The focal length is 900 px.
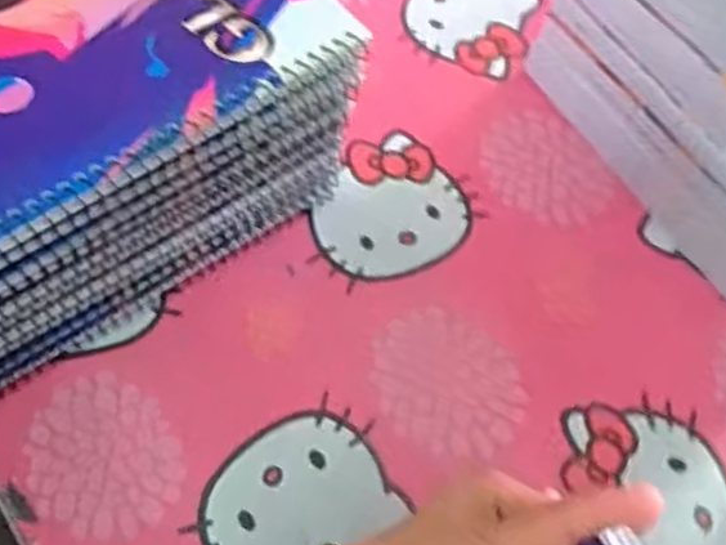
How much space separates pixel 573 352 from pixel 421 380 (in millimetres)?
71

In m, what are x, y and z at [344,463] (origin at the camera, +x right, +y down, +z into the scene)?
(-0.010, 0.078, 0.395)

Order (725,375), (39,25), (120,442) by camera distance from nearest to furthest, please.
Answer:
(39,25), (120,442), (725,375)

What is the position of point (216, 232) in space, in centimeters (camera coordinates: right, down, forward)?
(-6.5, -1.8, 39.4)

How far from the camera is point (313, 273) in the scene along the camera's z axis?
0.429m

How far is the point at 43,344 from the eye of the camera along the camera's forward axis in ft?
1.212

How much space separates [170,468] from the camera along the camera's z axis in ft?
1.247

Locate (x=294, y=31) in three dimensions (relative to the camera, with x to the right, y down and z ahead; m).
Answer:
(-0.027, -0.094, 0.344)

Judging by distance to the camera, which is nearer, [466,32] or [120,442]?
[120,442]

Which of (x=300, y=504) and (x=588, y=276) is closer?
(x=300, y=504)

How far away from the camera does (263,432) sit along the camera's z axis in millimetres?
392

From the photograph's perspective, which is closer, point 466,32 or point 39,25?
point 39,25

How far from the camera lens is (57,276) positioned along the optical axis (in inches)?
13.03

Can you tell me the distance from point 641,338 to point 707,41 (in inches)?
5.34

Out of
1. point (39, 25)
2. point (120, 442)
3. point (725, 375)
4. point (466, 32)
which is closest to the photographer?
point (39, 25)

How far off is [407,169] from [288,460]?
159mm

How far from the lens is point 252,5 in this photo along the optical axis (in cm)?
34.6

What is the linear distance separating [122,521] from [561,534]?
19.1 centimetres

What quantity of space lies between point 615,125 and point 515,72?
6.4 centimetres

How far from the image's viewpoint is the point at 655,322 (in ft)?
1.465

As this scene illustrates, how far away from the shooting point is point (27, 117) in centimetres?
30.8

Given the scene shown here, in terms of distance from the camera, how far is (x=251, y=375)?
15.75 inches

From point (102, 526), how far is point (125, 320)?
85 mm
